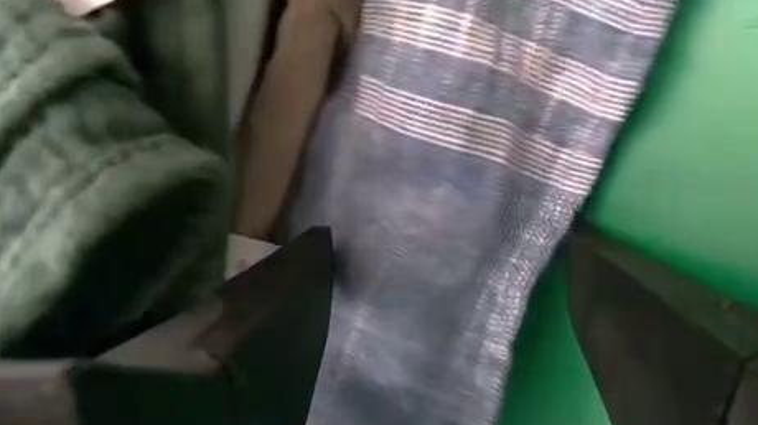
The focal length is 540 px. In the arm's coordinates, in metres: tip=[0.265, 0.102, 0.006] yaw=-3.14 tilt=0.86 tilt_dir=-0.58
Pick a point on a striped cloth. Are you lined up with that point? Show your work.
Striped cloth: at (447, 274)
Spot straight below the gripper: (455, 250)
Offset right in the picture ≈ 0.001 m
Offset up in the picture ≈ -0.004 m
Picture right, in the arm's axes = (cos(yaw), sin(yaw)) = (cos(-3.14), sin(-3.14)) = (-1.000, -0.002)
Picture up, in the arm's axes = (-sin(yaw), cos(yaw)) = (0.002, -1.000)
Move = offset right × picture right + offset up × picture up = 0.001 × (-1.000, -0.002) + (-0.004) × (0.002, -1.000) = (-0.001, 0.004) m
Target = tip + move = (0.265, 0.102) + (-0.001, 0.004) = (0.264, 0.106) m
Distance to move = √((-0.001)² + 0.004²) = 0.004 m
Lined up (within 0.02 m)? 0.004 < 0.02, so yes
